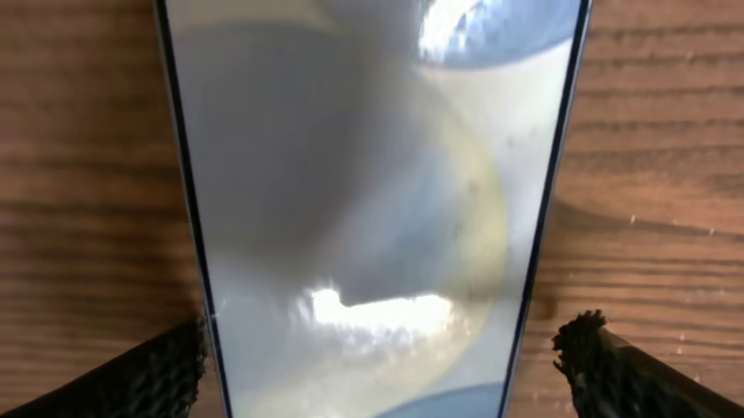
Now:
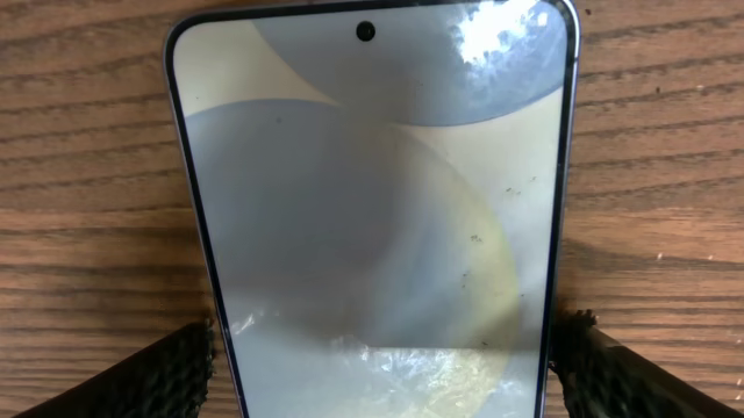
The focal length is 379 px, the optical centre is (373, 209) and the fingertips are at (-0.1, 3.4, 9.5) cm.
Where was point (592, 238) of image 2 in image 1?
[576, 198]
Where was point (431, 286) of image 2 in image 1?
[423, 233]
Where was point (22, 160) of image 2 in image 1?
out of view
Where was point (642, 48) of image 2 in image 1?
[644, 9]
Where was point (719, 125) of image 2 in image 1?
[699, 96]
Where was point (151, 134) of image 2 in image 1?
[126, 54]
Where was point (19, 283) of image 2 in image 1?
out of view
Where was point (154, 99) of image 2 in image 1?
[131, 13]
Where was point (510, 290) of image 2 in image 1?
[500, 243]
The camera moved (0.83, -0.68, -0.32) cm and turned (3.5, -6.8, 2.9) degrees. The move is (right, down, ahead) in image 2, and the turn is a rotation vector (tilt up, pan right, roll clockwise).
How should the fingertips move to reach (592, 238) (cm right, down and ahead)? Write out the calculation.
Match in image 1: (576, 198)
Lens distortion: small
With the camera's turn undone = (576, 198) rotated by (-3.5, 6.8, -2.9) degrees = (638, 209)
Shift in x = 638 - 592 = 46 px
Pixels from centre = 638 - 373 = 265 px
Depth = (focal length * move right - pixels from centre * move ahead) / shift = (379 * 0.83 - 265 * (-0.32)) / 46 = (314.57 - (-84.8)) / 46 = 399.37 / 46 = 8.7 cm
Right of the camera = (x - centre x) * depth / focal length = (592 - 373) * 8.7 / 379 = 5.0 cm
Down from the camera = (y - centre y) * depth / focal length = (238 - 209) * 8.7 / 379 = 0.7 cm
Offset = (right, down, depth) - fingertips = (5.0, 0.7, 8.7) - (-0.1, 3.4, 9.5) = (5.1, -2.7, -0.8) cm
Would closing now pinch that exact spot? no
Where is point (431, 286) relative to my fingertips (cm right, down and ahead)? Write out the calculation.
Match in image 1: (423, 233)
Lens distortion: small
With the camera's turn undone = (423, 233) rotated by (-3.5, 6.8, -2.9) degrees = (472, 253)
Shift in x = 472 - 431 = 41 px
Pixels from centre = 472 - 373 = 99 px
Depth = (focal length * move right - pixels from centre * move ahead) / shift = (379 * 0.83 - 99 * (-0.32)) / 41 = (314.57 - (-31.68)) / 41 = 346.25 / 41 = 8.4 cm
Right of the camera = (x - centre x) * depth / focal length = (431 - 373) * 8.4 / 379 = 1.3 cm
Down from the camera = (y - centre y) * depth / focal length = (286 - 209) * 8.4 / 379 = 1.7 cm
Offset = (right, down, depth) - fingertips = (1.3, 1.7, 8.4) - (-0.1, 3.4, 9.5) = (1.4, -1.7, -1.1) cm
Would closing now pinch that exact spot? no
